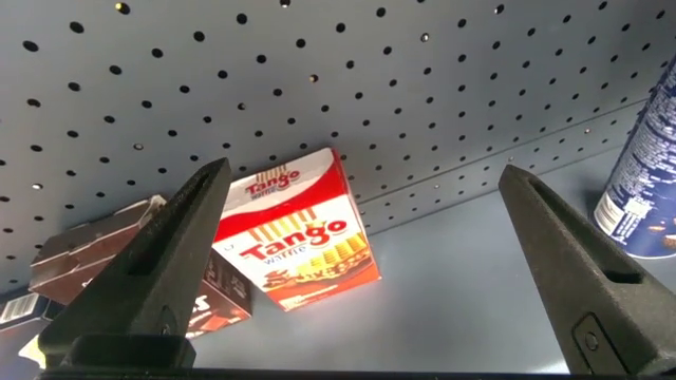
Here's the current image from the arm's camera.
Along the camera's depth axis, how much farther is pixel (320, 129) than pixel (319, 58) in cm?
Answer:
About 4.0 cm.
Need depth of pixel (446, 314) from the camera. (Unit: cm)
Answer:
About 29.4 cm.
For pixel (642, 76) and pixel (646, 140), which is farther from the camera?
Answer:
Pixel (642, 76).
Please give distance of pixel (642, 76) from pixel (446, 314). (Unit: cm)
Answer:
About 25.3 cm.
